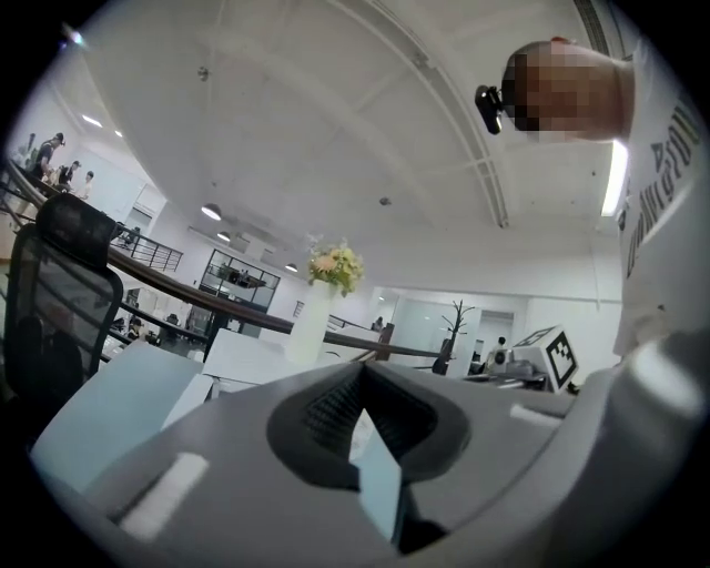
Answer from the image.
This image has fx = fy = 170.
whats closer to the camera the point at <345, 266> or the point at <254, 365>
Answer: the point at <254, 365>
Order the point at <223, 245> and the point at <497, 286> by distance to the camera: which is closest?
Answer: the point at <497, 286>
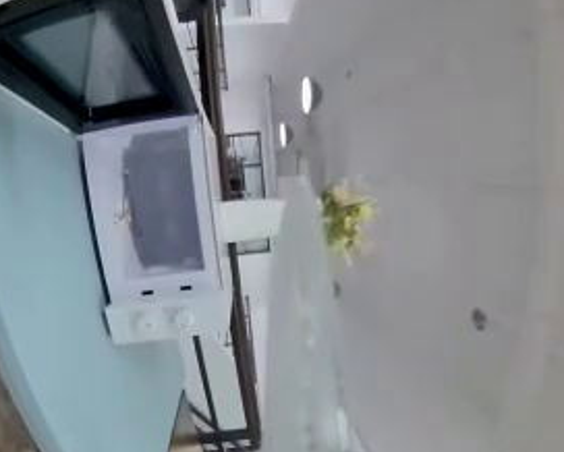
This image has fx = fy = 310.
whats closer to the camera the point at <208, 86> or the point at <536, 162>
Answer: the point at <208, 86>
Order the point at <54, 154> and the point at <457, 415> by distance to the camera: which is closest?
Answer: the point at <54, 154>
